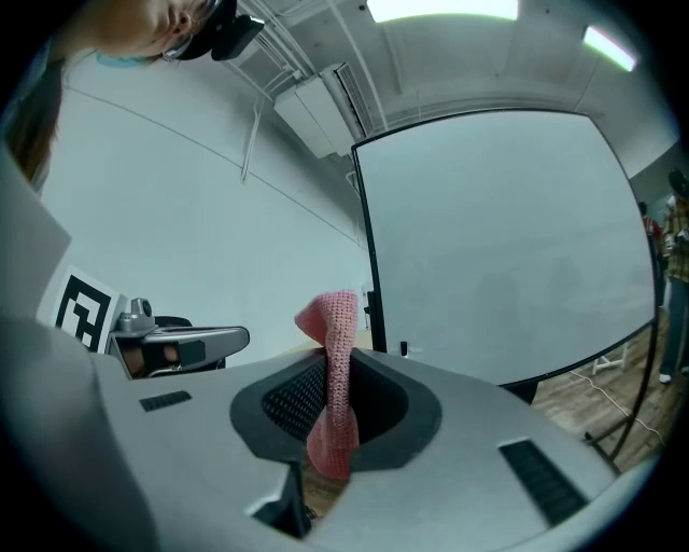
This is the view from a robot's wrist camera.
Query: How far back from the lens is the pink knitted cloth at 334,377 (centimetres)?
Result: Around 8.2 centimeters
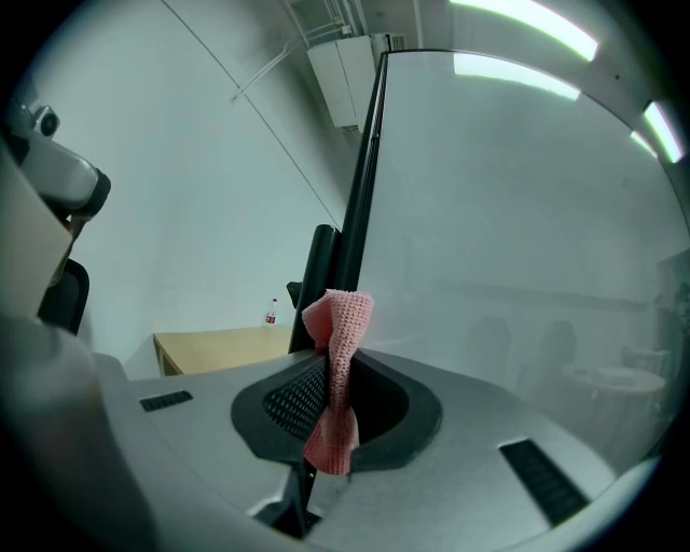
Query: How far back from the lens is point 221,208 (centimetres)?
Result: Around 75.2 centimeters
